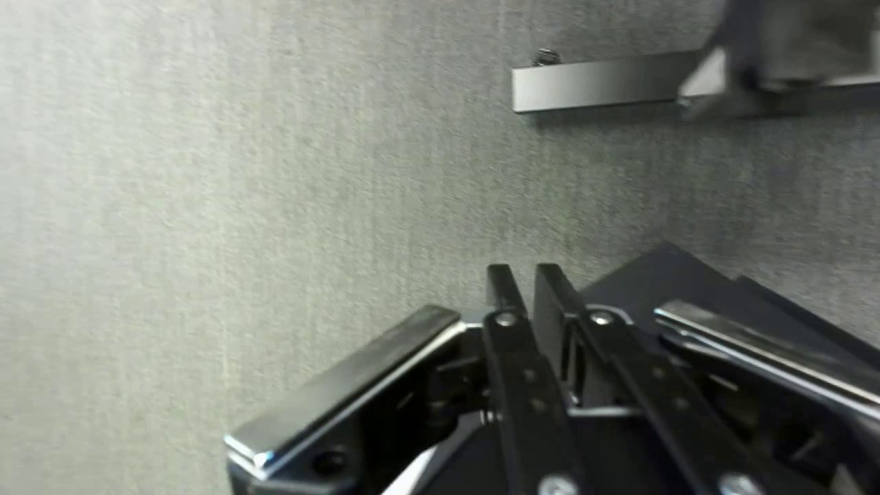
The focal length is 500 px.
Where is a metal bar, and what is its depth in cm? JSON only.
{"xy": [598, 84], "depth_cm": 79.4}
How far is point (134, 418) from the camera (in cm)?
127.7
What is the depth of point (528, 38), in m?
0.889
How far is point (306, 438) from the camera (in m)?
0.087
